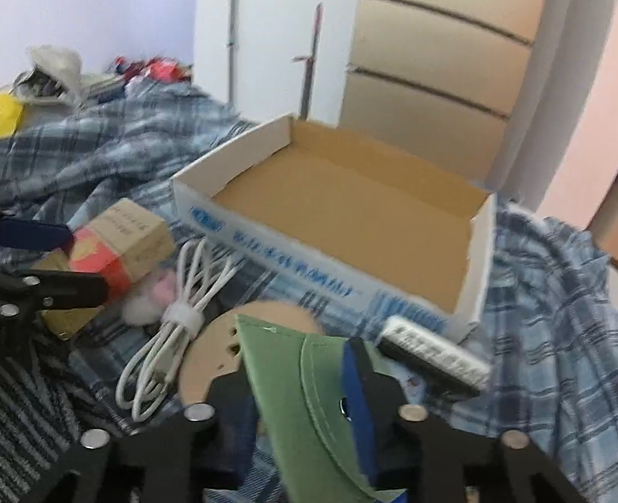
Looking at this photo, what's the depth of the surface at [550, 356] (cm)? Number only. 20.5
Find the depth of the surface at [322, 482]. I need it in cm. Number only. 8.6
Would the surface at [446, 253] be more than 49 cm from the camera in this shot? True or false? False.
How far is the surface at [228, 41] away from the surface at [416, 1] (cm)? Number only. 106.2
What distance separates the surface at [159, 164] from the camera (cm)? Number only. 32.7
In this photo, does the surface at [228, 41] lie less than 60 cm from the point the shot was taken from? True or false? False.
